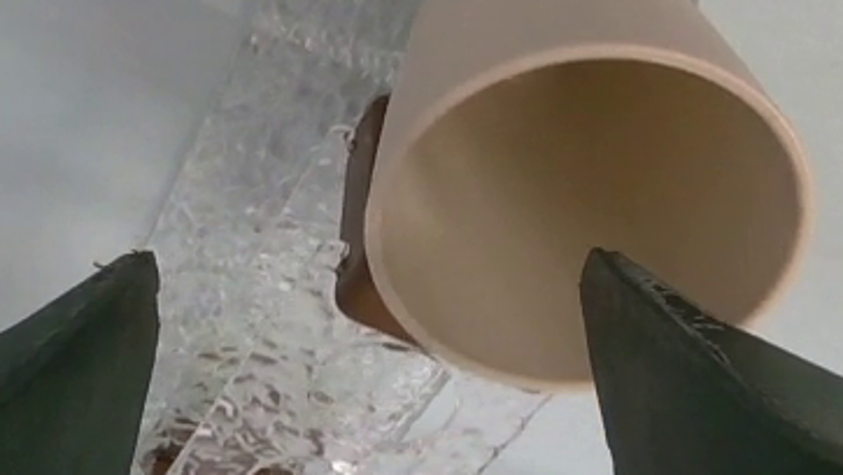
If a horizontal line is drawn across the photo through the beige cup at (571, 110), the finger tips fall below it.
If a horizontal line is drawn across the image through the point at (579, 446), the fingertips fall above it.
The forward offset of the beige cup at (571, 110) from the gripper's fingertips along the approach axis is 8 cm.
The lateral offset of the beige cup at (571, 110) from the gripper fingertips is 5 cm to the right.
